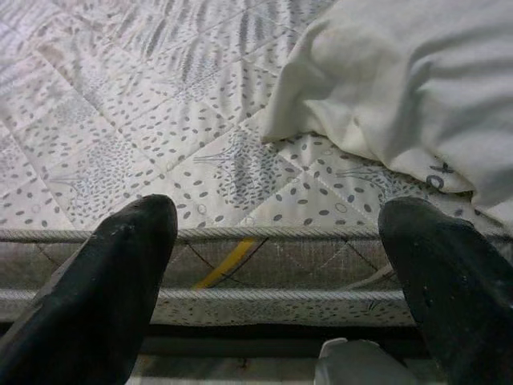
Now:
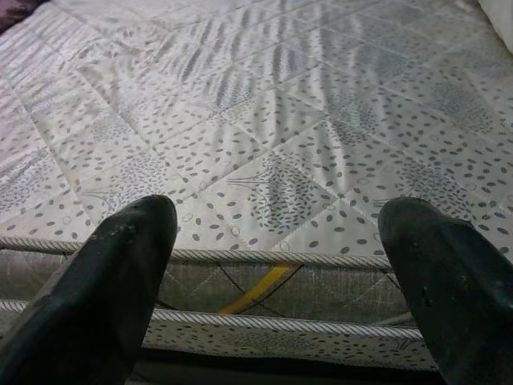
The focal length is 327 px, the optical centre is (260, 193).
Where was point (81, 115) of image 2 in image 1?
[43, 99]
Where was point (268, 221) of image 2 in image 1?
[234, 198]
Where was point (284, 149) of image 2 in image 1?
[249, 124]
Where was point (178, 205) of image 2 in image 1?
[146, 187]
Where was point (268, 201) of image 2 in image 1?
[234, 178]
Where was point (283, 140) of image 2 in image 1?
[249, 115]
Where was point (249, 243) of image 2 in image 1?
[215, 220]
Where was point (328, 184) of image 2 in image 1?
[292, 157]
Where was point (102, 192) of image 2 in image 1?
[69, 179]
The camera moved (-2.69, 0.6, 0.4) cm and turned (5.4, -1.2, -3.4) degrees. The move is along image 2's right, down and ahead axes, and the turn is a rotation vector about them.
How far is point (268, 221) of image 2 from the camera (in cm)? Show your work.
Match in image 1: (234, 198)
Lens distortion: small
With the camera's turn undone = (234, 198) rotated by (-5.4, 1.2, 3.4) degrees = (240, 228)
Parallax in x = 240 - 268 = -28 px
Pixels from centre = 240 - 260 = -20 px
Depth = (focal length × move right - pixels from centre × move ahead) / parallax = (327 × (-2.69) - (-20) × 0.4) / (-28) = (-879.63 - (-8)) / (-28) = -871.63 / (-28) = 31.1 cm
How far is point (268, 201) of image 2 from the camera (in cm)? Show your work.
Match in image 1: (234, 178)
Lens distortion: small
With the camera's turn undone = (234, 178) rotated by (-5.4, 1.2, 3.4) degrees = (241, 208)
Parallax in x = 241 - 268 = -27 px
Pixels from centre = 241 - 260 = -19 px
Depth = (focal length × move right - pixels from centre × move ahead) / parallax = (327 × (-2.69) - (-19) × 0.4) / (-27) = (-879.63 - (-7.6)) / (-27) = -872.03 / (-27) = 32.3 cm
